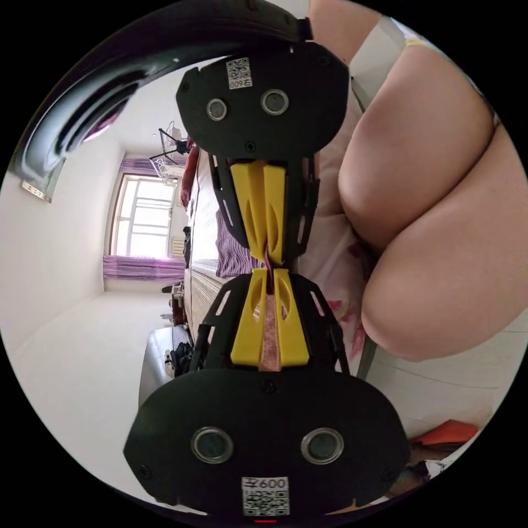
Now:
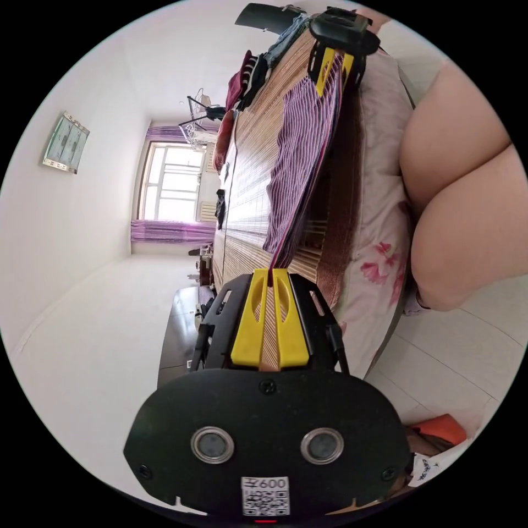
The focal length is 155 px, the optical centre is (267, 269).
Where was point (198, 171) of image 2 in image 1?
[169, 206]
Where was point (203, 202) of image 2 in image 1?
[174, 237]
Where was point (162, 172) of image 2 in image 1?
[134, 206]
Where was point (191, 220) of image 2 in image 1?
[163, 256]
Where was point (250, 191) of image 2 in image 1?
[206, 232]
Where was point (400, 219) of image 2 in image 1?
[352, 266]
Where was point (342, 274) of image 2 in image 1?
hidden
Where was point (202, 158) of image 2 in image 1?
[173, 192]
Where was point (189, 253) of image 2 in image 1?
[162, 291]
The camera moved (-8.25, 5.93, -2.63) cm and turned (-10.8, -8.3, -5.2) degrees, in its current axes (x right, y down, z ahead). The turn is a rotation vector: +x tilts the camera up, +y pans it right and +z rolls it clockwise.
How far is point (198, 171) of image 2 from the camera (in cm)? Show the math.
In image 1: (169, 206)
Lens distortion: too large to triangulate
Depth by eye: about 345.6 cm
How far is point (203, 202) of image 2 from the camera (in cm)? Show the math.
In image 1: (174, 237)
Lens distortion: too large to triangulate
Depth by eye: about 366.3 cm
